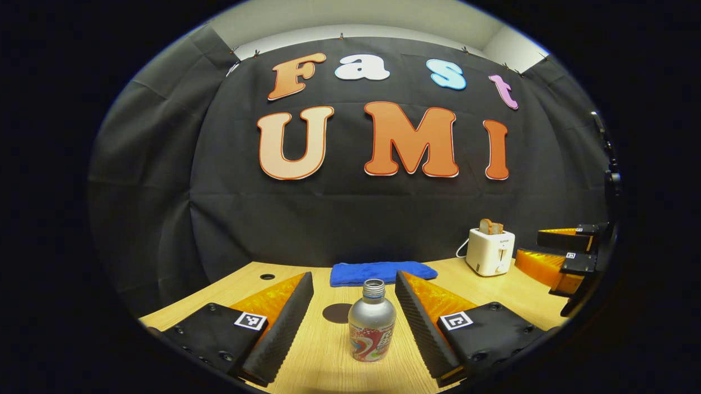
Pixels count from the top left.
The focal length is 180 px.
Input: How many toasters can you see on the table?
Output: I can see one toaster.
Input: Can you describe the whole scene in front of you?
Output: I'm looking through a wide, round fisheye view at a light wood table with a metallic bottle between my gripper fingers. A folded blue cloth and a white toaster sit farther back, and another orange and black gripper shows at the right. Behind the table hangs a black curtain with large colourful letters on it.
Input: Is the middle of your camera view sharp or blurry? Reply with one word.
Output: Sharp
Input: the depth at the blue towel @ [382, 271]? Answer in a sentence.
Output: Measured from the camera, the blue towel @ [382, 271] is 52.2cm away.
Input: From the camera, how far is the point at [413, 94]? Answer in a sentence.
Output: The camera is separated from the point at [413, 94] by 59.3cm.
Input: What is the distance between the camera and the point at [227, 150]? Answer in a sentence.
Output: The depth of the point at [227, 150] is 61.1cm.
